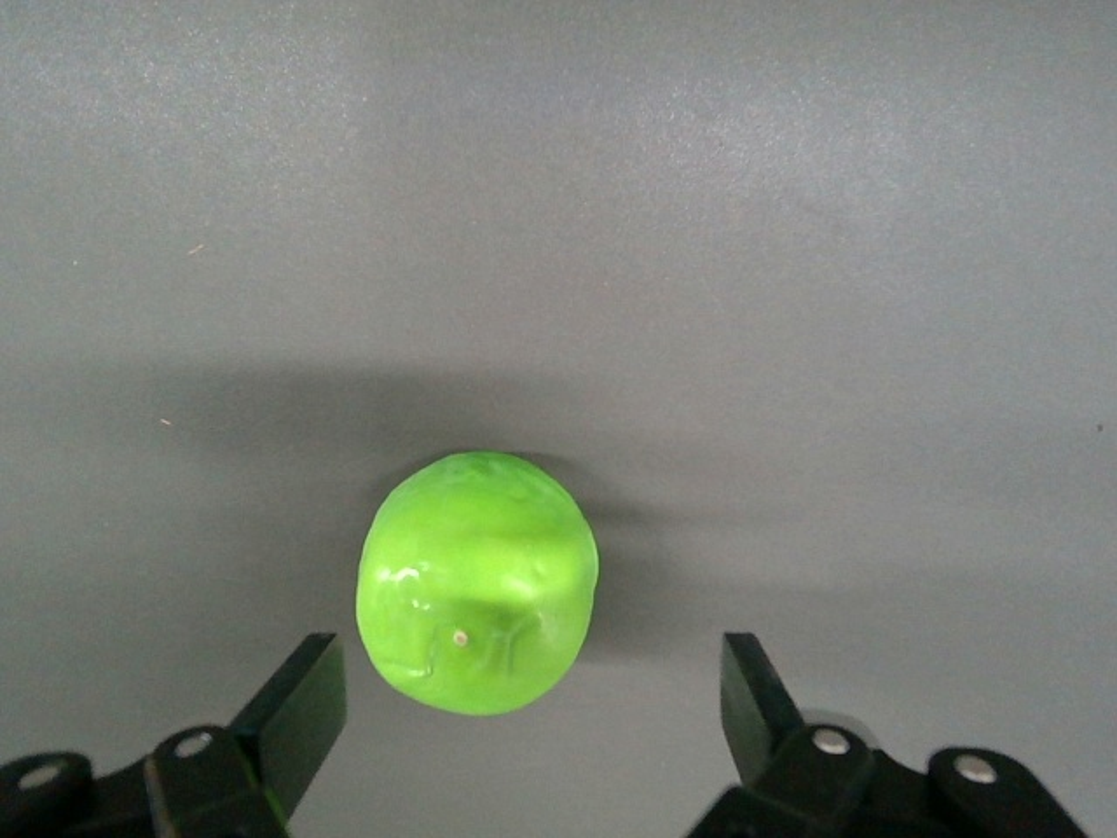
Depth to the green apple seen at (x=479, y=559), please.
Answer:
around 18.1 cm
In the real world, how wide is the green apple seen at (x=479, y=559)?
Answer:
around 6.8 cm
